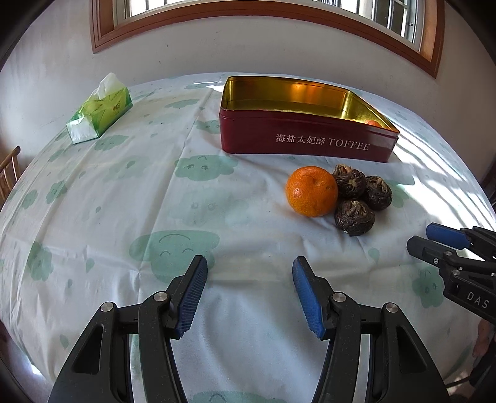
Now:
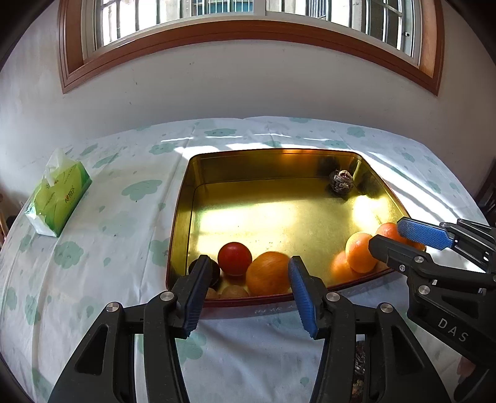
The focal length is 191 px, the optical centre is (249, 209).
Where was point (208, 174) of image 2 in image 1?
[239, 94]
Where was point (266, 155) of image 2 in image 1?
[282, 82]
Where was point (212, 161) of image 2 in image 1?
[243, 84]
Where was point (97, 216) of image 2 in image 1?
[142, 119]
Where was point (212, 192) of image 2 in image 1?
[242, 103]
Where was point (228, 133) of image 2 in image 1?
hidden
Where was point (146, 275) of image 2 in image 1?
[191, 136]
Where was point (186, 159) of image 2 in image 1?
[218, 90]
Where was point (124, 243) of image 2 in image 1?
[170, 125]
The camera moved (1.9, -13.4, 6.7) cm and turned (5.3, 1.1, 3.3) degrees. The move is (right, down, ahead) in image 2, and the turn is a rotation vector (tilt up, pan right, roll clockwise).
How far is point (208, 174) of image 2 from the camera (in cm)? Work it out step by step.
Match in image 1: (239, 94)
Lens distortion: too large to triangulate
Depth ≈ 24.3 cm
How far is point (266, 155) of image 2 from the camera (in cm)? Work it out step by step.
Match in image 1: (282, 82)
Lens distortion: too large to triangulate
Depth ≈ 23.7 cm
